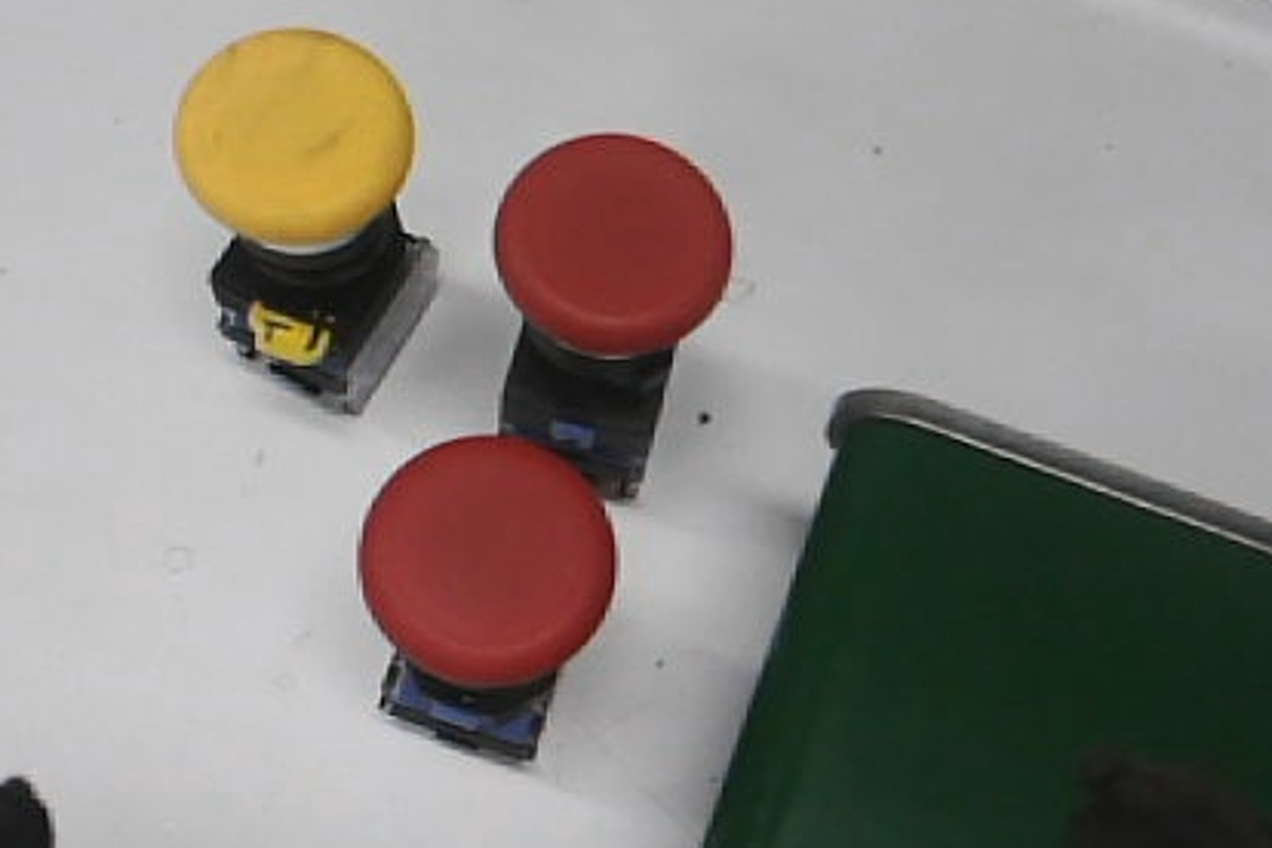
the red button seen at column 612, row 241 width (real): 4 centimetres.
